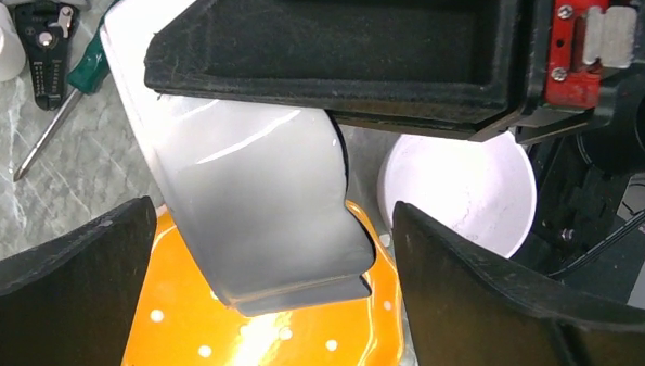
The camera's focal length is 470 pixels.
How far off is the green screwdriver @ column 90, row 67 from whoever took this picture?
Approximately 30.2 cm.

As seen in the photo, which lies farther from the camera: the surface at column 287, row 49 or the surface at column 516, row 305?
That would be the surface at column 287, row 49.

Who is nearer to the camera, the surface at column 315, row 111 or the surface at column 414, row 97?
The closer one is the surface at column 414, row 97.

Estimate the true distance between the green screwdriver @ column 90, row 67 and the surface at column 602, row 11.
The distance is about 30.8 cm.

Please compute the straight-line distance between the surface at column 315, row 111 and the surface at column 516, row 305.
It's about 5.9 cm.

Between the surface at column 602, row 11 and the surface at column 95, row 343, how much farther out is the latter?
Something like 2.9 cm.

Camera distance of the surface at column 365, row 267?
Roughly 13.3 cm.

